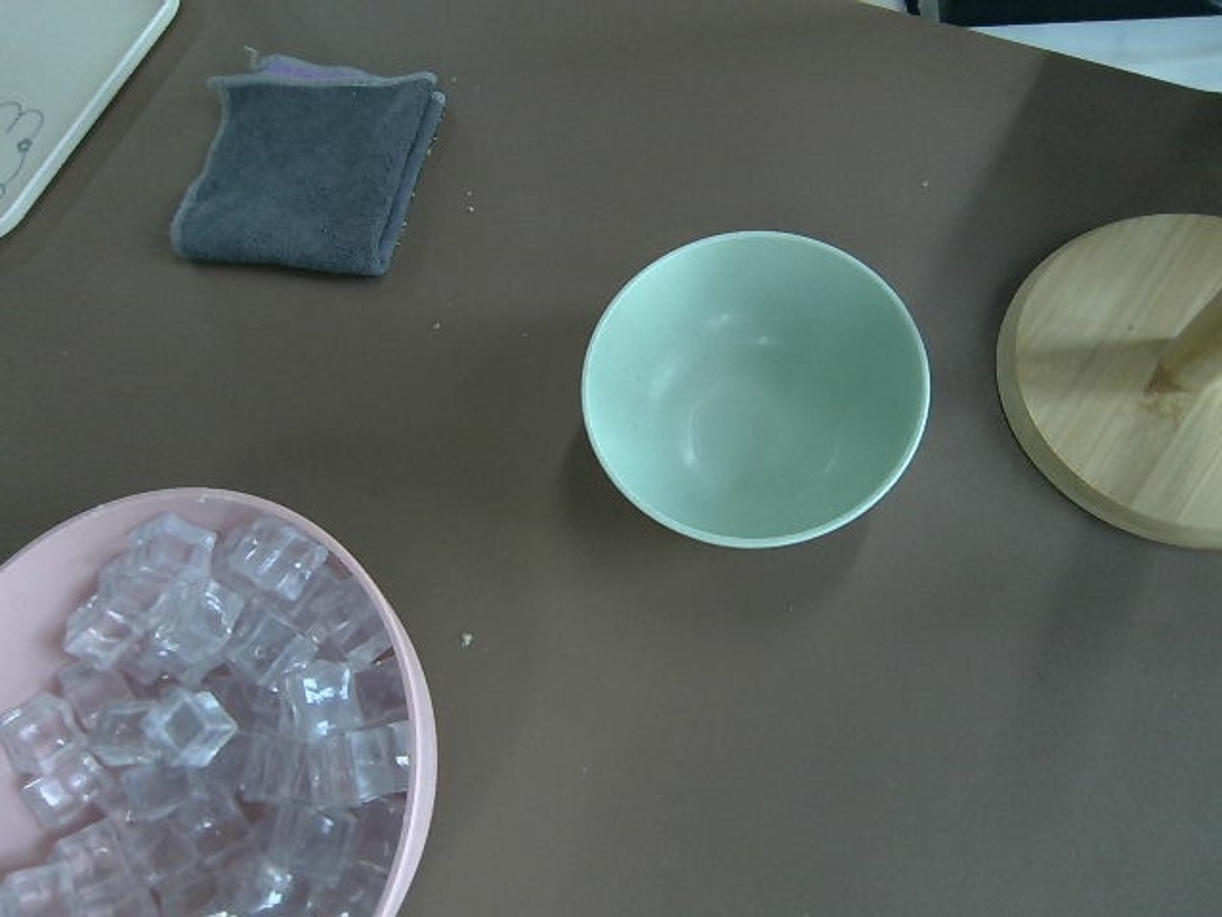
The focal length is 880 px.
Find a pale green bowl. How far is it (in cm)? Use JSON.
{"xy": [757, 371], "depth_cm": 39.4}
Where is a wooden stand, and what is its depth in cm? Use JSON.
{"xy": [1110, 344], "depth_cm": 37.5}
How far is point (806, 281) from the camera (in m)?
0.37
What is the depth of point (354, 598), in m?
0.31
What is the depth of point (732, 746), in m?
0.36
